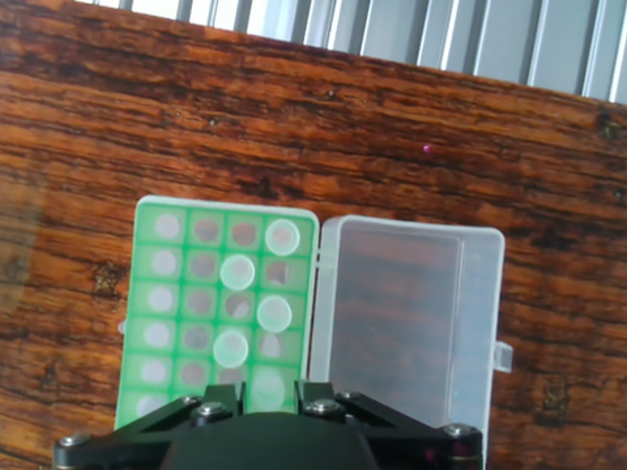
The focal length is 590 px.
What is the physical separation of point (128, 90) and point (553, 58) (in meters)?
0.295

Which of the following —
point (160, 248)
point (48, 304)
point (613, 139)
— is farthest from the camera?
point (613, 139)

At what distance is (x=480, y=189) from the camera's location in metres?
0.416

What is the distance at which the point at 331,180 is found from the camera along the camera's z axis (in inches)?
16.09

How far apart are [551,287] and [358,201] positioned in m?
0.147

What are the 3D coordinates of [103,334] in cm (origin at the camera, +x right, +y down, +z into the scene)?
(-14.4, 6.9, 40.0)

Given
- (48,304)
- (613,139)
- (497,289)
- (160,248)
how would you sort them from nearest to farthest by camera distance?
(160,248) → (497,289) → (48,304) → (613,139)

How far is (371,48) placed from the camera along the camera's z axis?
1.353 ft

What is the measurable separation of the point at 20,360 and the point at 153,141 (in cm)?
17.6

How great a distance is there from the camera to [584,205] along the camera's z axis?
1.384 ft

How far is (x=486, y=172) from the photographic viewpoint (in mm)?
417

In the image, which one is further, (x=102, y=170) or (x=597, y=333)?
(x=597, y=333)

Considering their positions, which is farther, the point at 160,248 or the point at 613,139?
the point at 613,139

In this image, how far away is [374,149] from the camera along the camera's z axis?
41.1cm

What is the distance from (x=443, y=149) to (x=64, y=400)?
1.026 ft

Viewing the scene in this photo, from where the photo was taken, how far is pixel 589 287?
0.423m

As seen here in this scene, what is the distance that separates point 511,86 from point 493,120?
0.087 feet

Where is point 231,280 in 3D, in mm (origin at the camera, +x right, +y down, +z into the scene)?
(-36, 20, 258)

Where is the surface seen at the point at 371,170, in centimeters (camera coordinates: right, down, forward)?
(4.0, -4.5, 41.1)

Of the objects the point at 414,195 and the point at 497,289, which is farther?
the point at 414,195

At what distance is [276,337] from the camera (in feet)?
0.888

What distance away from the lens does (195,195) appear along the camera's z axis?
1.320ft

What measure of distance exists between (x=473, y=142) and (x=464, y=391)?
0.172 m
